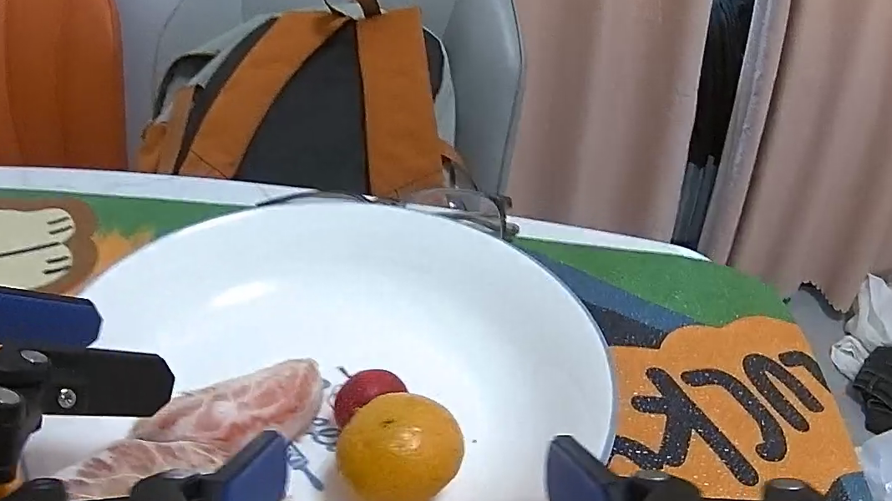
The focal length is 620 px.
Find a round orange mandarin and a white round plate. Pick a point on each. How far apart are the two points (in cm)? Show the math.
Round orange mandarin: pixel (400, 455), depth ~ 17.3 cm
White round plate: pixel (464, 278), depth ~ 26.2 cm
Gap across the image ~ 5.8 cm
Depth gap = 26.2 - 17.3 = 8.9 cm
Straight-line distance = sqrt(gap across the image**2 + depth gap**2) = sqrt(5.8**2 + 8.9**2) = 10.6 cm
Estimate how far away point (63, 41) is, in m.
0.83
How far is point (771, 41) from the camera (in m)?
1.14
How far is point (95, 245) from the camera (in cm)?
33.3
